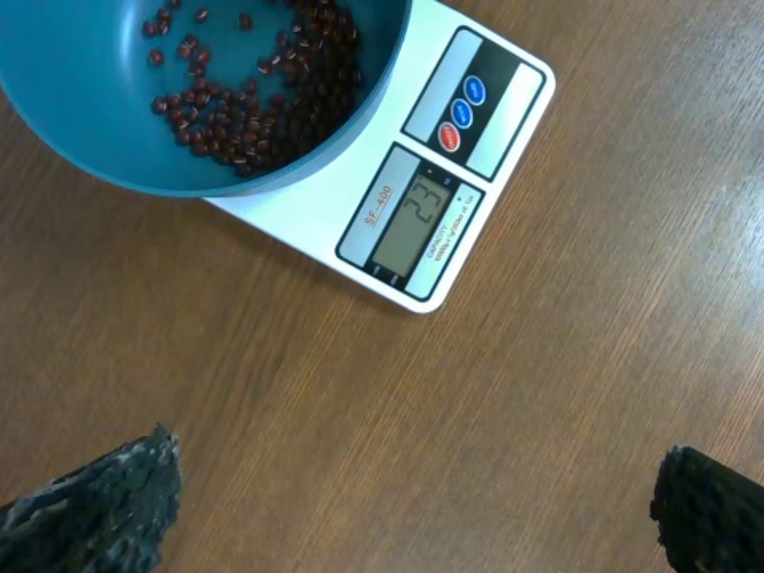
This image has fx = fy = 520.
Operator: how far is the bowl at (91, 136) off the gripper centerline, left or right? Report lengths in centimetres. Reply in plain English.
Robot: Compared with the fingertips, the bowl at (91, 136) sits off to the side by 14.2cm to the left.
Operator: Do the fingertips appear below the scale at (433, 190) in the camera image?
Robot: Yes.
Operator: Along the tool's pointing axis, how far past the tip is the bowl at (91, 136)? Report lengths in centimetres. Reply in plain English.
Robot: The forward offset of the bowl at (91, 136) from the gripper's fingertips along the approach axis is 15.3cm.
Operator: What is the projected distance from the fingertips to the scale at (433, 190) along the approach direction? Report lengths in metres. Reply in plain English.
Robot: In the gripper's forward direction, the gap from the tips to the scale at (433, 190) measures 0.199m.
